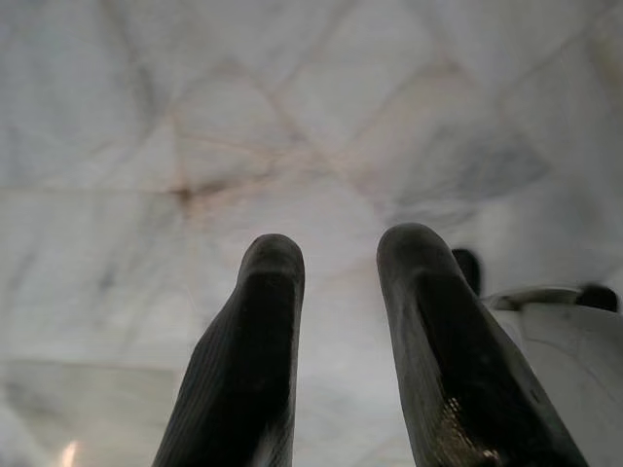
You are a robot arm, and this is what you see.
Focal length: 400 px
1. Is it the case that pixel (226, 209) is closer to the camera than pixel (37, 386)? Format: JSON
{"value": true}
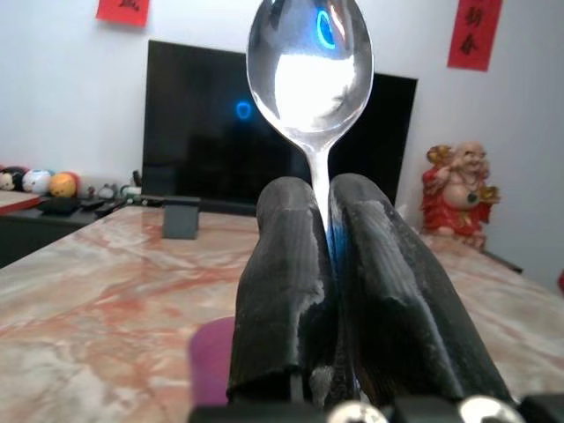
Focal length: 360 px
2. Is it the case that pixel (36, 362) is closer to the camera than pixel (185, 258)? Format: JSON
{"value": true}
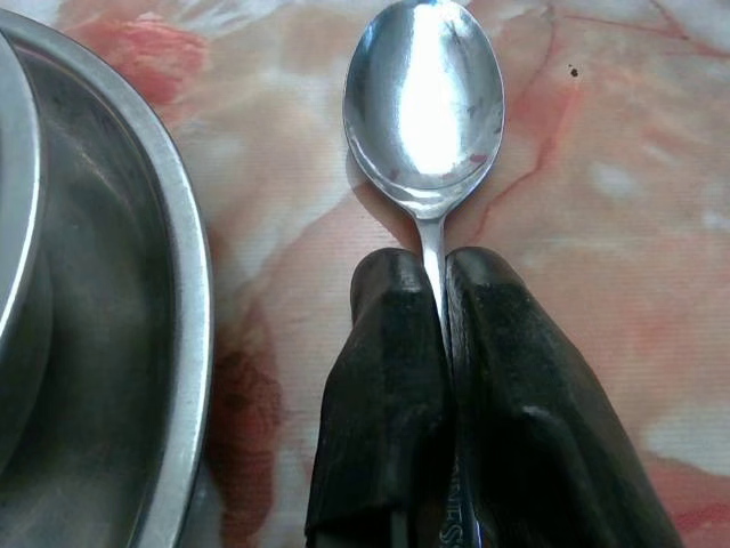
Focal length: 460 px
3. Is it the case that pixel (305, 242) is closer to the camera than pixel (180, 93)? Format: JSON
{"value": true}
